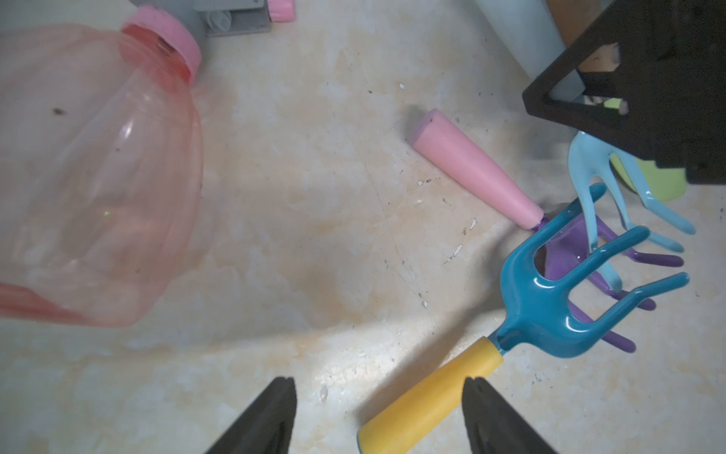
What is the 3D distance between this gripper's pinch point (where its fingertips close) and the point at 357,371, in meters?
0.076

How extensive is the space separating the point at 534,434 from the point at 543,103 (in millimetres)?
153

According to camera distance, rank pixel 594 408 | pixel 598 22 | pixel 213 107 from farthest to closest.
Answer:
pixel 594 408, pixel 213 107, pixel 598 22

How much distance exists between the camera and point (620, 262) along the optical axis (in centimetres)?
20.2

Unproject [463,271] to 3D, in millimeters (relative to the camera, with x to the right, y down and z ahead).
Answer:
(64, 21, 179)

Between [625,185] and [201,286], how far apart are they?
0.312 metres

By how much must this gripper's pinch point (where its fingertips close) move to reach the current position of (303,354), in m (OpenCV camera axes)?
(-0.043, 0.017, 0.064)

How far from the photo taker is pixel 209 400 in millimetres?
150

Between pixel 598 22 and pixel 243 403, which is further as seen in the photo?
pixel 243 403

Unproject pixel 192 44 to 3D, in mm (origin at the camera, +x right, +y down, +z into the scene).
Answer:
(-93, -95, 132)

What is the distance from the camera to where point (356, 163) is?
0.167 metres

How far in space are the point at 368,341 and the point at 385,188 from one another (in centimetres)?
9.5

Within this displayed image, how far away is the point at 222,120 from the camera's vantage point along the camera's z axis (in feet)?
0.503

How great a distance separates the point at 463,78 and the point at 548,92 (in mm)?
61

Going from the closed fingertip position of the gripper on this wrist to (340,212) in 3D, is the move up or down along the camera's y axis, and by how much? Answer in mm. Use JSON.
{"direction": "up", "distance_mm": 67}

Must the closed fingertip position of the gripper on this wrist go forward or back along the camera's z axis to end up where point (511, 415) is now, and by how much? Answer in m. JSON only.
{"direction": "back", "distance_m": 0.024}

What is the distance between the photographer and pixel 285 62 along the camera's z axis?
0.160m

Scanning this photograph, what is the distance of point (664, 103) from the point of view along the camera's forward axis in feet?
0.295

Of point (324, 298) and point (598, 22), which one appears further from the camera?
point (324, 298)

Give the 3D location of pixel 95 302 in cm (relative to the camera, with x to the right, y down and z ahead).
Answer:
(-9.8, 2.0, 8.9)

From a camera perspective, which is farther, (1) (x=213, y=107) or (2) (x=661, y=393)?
(2) (x=661, y=393)

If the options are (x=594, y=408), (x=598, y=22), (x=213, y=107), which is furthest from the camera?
(x=594, y=408)

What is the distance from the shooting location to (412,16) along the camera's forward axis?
17.5 cm

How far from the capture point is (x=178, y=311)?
148 millimetres

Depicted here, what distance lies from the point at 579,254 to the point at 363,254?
0.517 ft

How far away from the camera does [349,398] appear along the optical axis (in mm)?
163

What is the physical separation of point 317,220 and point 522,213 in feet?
0.456
